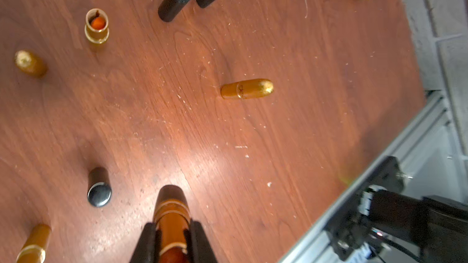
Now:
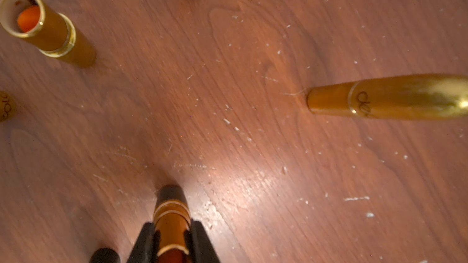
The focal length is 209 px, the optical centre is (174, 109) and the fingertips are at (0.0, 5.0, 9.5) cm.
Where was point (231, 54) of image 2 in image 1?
[184, 59]
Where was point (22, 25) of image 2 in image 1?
[95, 26]
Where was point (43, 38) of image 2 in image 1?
[101, 33]
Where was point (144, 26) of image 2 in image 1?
[137, 34]
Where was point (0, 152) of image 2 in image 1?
[33, 98]
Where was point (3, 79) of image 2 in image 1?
[41, 50]
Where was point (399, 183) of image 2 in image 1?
[260, 140]
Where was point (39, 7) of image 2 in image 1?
[105, 19]
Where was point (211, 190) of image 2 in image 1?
[167, 136]
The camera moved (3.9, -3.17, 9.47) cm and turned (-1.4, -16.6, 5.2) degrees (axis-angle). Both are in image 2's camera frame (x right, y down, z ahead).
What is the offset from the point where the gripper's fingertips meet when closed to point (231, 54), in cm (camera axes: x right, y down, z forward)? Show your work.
Same point in image 1: (184, 59)
Lens distortion: small, but non-square pixels can throw off triangulation
Estimated depth: about 14.2 cm
Right of the camera: about 3.9 cm
Down from the camera: about -3.5 cm
Offset = (right, down, depth) - fingertips = (3.9, -3.5, 14.2) - (0.0, 5.0, 9.5) = (3.9, -8.5, 4.7) cm
Between the fingers? no
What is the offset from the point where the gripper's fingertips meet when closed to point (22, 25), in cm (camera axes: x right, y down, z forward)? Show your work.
Same point in image 1: (95, 26)
Lens distortion: small
Corrected for the turn = (95, 26) rotated by (1.4, 16.6, -5.2) degrees = (152, 30)
Shift in x = 152 - 22 = 130 px
Pixels from centre = 152 - 174 = -22 px
Depth = (focal length * move right - pixels from centre * move ahead) / shift = (209 * 3.9 - (-22) * 9.47) / 130 = (815.1 - (-208.34)) / 130 = 1023.44 / 130 = 7.9 cm
Right of the camera: about -5.7 cm
Down from the camera: about -3.0 cm
Offset = (right, down, depth) - fingertips = (-5.7, -3.0, 7.9) - (0.0, 5.0, 9.5) = (-5.7, -8.0, -1.6) cm
Between the fingers? no
